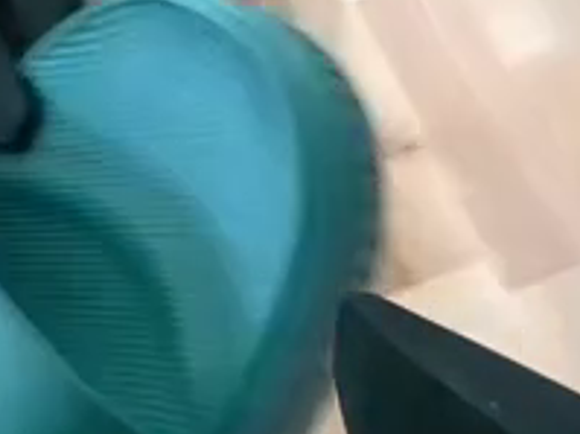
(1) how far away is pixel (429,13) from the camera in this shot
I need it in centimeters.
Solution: Approx. 50.7 cm
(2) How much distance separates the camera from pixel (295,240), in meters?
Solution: Approx. 0.148 m
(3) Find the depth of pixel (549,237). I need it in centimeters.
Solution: Approx. 39.4 cm
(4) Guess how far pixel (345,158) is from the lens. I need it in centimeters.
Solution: Approx. 15.5 cm
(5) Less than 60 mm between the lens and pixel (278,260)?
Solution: No
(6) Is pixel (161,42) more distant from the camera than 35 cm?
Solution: No
